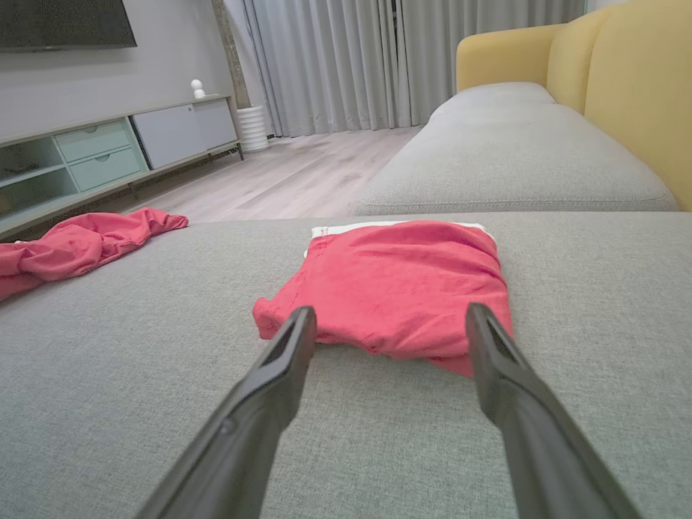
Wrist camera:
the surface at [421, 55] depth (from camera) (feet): 11
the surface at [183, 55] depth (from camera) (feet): 10
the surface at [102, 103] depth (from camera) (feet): 8
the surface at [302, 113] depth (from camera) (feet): 13
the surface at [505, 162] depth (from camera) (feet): 2
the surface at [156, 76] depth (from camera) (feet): 9
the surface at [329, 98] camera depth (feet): 13
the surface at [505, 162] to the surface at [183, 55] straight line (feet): 10
